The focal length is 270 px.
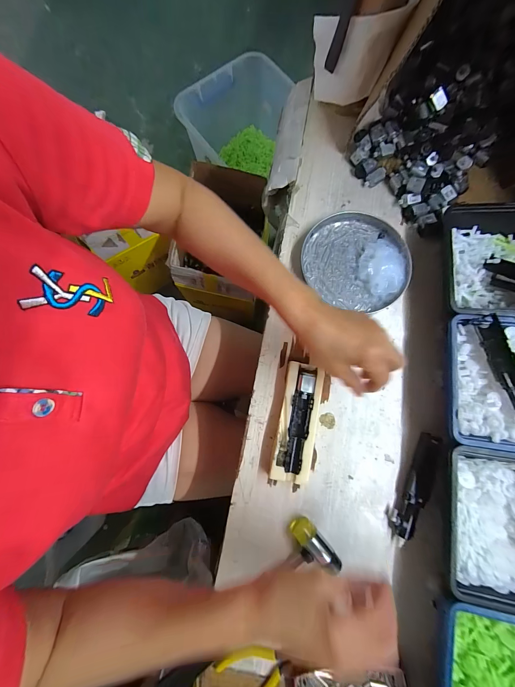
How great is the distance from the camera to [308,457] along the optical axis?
31.8 centimetres

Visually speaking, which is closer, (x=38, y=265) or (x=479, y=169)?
(x=38, y=265)

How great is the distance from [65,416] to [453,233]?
0.48 meters

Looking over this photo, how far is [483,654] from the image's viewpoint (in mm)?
262

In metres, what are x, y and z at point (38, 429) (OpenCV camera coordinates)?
(-0.152, 0.059, 0.189)

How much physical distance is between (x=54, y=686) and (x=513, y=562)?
429 mm

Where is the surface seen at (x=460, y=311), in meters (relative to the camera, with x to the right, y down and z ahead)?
(0.236, -0.038, 0.318)

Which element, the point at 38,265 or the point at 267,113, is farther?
the point at 267,113

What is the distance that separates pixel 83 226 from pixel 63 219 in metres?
0.02

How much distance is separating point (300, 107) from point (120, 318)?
44.2cm

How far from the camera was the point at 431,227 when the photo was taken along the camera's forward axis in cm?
38.3

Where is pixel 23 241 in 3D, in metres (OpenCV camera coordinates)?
(-0.138, -0.060, 0.161)

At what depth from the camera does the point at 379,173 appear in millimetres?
400

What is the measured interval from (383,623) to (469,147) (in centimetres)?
57.3

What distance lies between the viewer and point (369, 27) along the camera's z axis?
1.070 feet

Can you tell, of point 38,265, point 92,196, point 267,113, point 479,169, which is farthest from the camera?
point 267,113

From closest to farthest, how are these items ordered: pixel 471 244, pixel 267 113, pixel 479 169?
pixel 471 244
pixel 479 169
pixel 267 113

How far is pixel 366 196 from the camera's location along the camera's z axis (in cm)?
40.4

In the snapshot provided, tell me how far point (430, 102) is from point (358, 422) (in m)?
0.44

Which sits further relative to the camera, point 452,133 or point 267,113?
point 267,113

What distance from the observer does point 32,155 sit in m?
0.15

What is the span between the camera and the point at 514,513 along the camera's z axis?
287 millimetres

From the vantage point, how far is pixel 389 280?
364 millimetres
